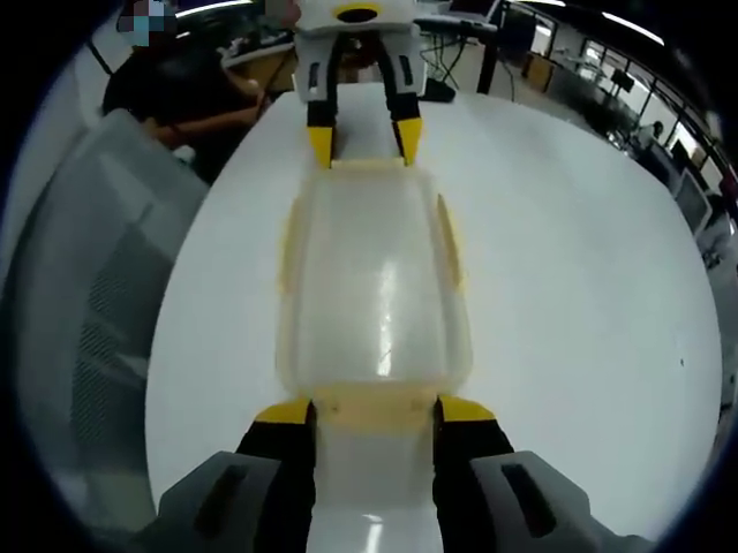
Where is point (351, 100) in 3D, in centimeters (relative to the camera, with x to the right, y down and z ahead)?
(-3.2, -26.9, 28.6)

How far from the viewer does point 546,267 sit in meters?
0.156

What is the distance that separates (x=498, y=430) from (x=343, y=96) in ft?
1.395

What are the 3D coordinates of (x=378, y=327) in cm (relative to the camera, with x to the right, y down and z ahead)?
(0.4, 2.6, 14.0)

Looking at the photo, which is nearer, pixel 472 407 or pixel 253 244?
pixel 472 407

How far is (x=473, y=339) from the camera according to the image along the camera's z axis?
0.135m

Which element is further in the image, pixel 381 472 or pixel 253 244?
pixel 253 244

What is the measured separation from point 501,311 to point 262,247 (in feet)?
0.573

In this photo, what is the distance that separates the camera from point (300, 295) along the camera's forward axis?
5.84 inches

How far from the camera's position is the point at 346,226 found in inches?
6.84

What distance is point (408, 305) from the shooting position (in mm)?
145

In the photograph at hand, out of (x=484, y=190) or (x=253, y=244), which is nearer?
(x=253, y=244)

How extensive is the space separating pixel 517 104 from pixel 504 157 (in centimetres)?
27.1

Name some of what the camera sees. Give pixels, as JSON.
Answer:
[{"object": "chair", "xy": [81, 289]}]

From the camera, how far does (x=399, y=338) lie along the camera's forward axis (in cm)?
13.7

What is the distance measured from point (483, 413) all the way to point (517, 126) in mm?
387

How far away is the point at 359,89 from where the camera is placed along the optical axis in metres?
0.313

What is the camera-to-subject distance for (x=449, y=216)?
0.171m
